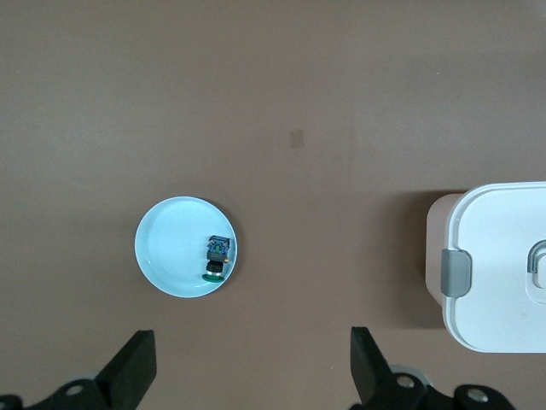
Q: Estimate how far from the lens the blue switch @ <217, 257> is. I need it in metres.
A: 0.576 m
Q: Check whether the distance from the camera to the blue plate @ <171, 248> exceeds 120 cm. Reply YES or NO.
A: NO
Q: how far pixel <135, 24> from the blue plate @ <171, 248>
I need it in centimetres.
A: 39.7 cm
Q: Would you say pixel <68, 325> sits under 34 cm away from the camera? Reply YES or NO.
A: NO
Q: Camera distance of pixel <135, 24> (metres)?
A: 0.568 m
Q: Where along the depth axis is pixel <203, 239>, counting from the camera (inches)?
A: 23.8 in
